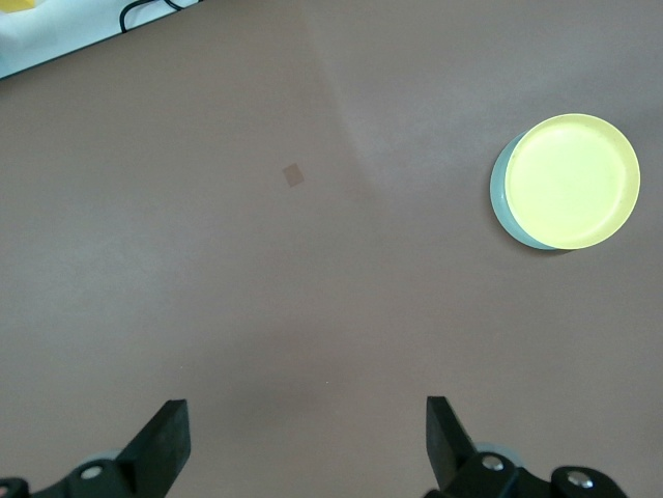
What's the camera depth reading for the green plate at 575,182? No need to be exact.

Approximately 56 cm.

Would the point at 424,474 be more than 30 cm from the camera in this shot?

Yes

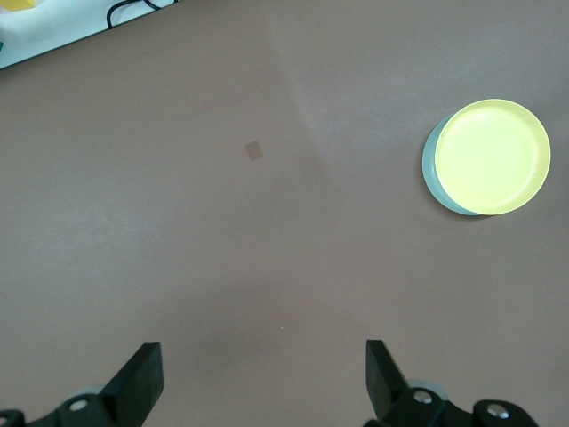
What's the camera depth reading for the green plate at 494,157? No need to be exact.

Approximately 56 cm.

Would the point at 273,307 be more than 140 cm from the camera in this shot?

No

